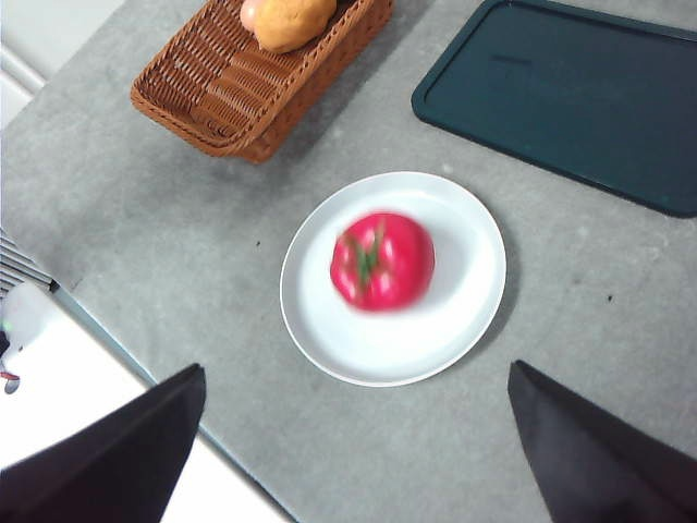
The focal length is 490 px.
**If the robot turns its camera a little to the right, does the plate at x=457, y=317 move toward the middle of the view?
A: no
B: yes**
B

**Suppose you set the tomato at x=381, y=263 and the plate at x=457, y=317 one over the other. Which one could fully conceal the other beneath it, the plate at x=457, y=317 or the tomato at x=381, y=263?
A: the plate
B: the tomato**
A

